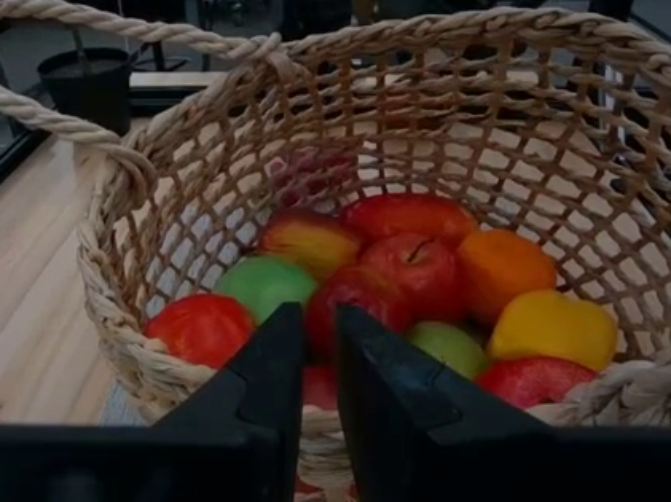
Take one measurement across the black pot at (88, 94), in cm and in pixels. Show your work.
Actual size ≈ 10.0 cm
Edge pixels: (46, 89), (127, 91)
Size in the image = √((127 − 46)² + (91 − 89)²) = 81 px
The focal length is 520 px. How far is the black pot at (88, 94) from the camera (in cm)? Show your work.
Distance = focal length × actual size / size in the image = 520 × 10.0 / 81 = 64.2 cm
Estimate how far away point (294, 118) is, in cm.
33.4
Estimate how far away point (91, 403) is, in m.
0.362
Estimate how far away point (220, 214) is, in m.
0.345
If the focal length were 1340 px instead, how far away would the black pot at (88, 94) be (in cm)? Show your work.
Distance = focal length × actual size / size in the image = 1340 × 10.0 / 81 = 165.4 cm
